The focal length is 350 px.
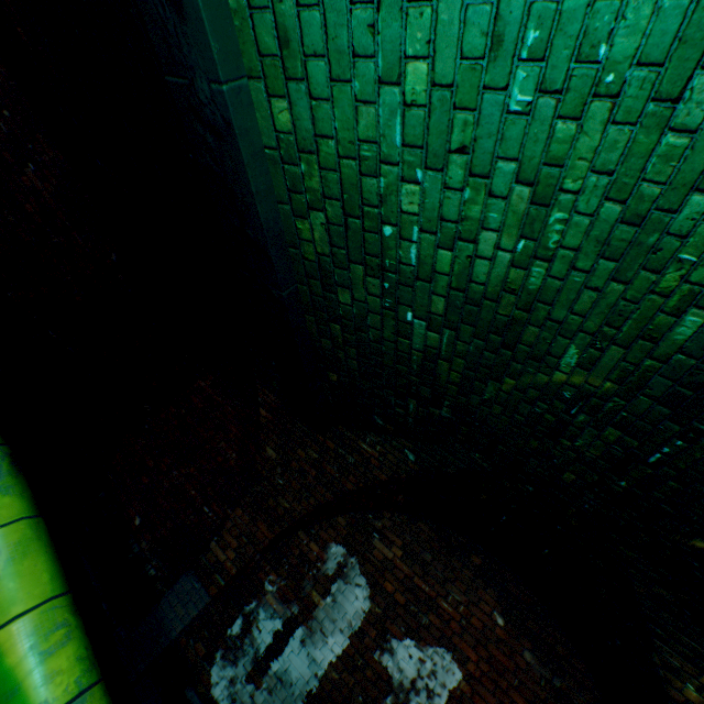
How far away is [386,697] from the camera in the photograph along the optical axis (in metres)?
3.58

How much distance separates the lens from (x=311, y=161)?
187cm

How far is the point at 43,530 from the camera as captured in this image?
206 cm

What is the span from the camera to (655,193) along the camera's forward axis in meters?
1.22

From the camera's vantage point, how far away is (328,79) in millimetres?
1547

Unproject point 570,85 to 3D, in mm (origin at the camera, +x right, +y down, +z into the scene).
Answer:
(727, -888, 1172)

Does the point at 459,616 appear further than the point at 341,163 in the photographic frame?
Yes

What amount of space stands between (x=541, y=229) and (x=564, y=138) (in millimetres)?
354

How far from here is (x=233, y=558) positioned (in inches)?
169

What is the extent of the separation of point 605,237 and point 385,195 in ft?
3.25

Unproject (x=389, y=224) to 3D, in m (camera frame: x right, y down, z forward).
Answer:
(0.21, -0.69, 1.91)

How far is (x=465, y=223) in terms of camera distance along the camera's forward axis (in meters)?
1.70

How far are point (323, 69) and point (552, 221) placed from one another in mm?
1180

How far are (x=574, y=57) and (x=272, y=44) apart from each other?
122 cm

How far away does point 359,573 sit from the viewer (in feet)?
14.1

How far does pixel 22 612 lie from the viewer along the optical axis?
1.76 m

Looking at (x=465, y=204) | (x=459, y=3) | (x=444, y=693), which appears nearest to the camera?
(x=459, y=3)

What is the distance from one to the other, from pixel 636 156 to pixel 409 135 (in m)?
0.84

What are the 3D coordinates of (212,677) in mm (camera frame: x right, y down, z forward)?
(-1496, 3495, 3785)

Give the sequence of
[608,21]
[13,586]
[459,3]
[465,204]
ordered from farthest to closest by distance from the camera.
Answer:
1. [13,586]
2. [465,204]
3. [459,3]
4. [608,21]

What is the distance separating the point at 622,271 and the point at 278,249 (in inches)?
74.1

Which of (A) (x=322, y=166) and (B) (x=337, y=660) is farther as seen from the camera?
(B) (x=337, y=660)

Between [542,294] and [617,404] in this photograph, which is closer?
[542,294]
